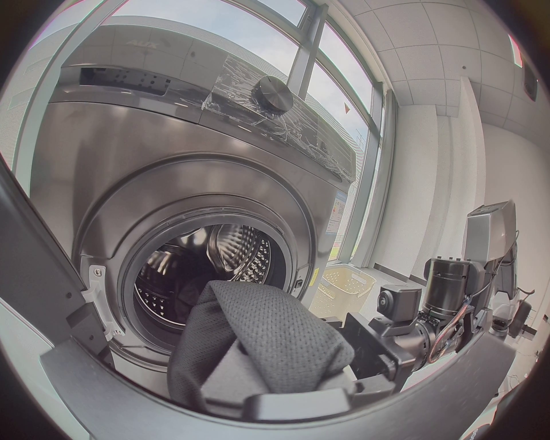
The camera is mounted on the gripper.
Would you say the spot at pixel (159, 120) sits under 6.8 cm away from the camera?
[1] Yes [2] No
2
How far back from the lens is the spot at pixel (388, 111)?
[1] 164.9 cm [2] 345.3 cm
1
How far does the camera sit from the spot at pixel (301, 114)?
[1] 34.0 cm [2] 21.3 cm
2
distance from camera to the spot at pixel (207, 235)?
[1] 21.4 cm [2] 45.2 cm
2
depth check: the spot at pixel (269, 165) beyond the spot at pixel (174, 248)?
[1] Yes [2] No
2
